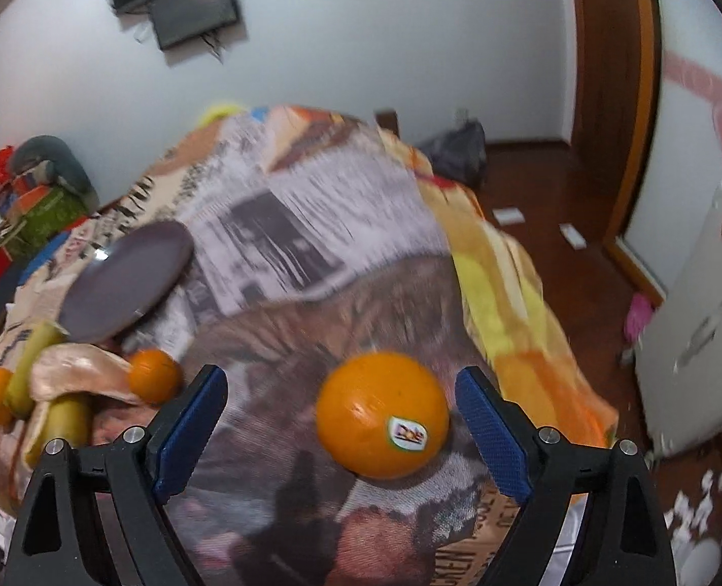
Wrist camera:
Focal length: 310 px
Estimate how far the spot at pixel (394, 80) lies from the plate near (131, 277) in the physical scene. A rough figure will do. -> 1.55 m
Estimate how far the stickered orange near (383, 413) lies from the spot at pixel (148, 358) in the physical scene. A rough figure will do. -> 0.16 m
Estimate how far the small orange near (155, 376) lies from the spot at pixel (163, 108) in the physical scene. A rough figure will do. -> 1.60 m
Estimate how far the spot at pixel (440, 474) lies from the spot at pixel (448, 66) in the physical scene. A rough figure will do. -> 1.78 m
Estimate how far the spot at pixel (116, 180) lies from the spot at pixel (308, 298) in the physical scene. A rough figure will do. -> 1.79 m
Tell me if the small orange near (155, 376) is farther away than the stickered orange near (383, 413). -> Yes
